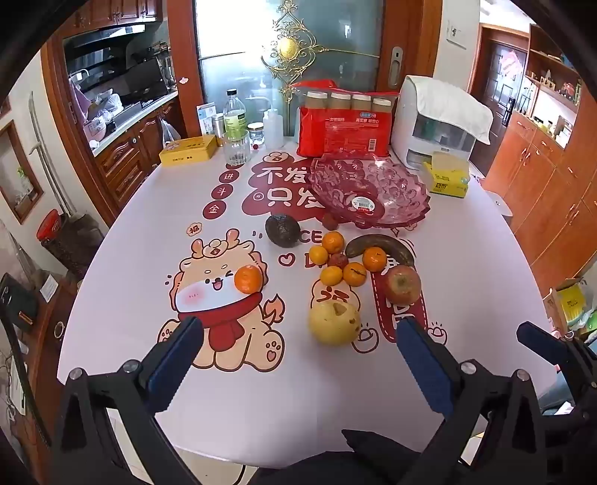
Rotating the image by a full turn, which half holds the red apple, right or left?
right

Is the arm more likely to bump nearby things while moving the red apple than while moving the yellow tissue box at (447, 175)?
no

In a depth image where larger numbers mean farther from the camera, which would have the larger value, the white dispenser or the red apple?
the white dispenser

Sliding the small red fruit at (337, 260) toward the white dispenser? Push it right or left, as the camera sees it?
right

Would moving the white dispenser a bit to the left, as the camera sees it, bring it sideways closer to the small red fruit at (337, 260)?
yes

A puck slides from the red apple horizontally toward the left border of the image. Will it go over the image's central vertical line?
yes

